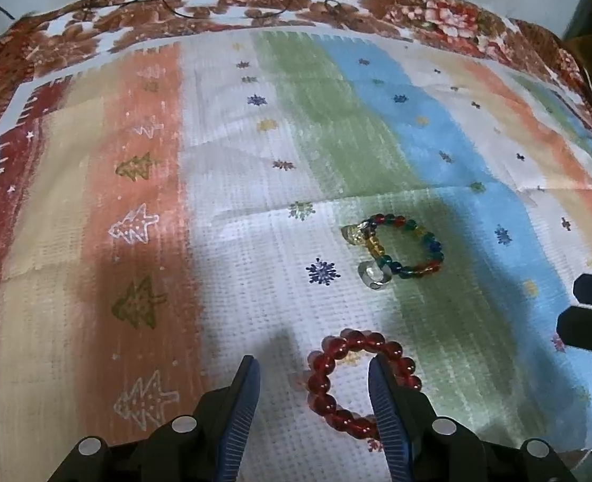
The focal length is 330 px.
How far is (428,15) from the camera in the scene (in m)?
0.678

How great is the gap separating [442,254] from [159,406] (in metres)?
0.239

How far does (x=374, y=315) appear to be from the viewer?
21.5 cm

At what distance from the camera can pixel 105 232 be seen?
23.1cm

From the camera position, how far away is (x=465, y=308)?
0.741ft

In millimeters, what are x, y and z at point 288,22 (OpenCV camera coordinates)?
(-20, -432, 537)

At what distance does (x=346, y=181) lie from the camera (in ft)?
0.949

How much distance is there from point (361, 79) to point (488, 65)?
1.539ft

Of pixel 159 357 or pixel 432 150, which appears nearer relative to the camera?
pixel 159 357

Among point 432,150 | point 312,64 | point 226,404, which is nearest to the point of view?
point 226,404

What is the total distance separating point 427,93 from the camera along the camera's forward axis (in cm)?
42.7

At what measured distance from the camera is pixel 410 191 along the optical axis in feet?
0.959

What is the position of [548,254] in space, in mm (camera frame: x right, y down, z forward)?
(271, 4, 274)

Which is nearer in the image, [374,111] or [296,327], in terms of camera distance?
[296,327]

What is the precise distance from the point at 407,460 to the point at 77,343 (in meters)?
0.212

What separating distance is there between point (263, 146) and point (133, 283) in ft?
0.567

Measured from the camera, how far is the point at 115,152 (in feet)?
0.931
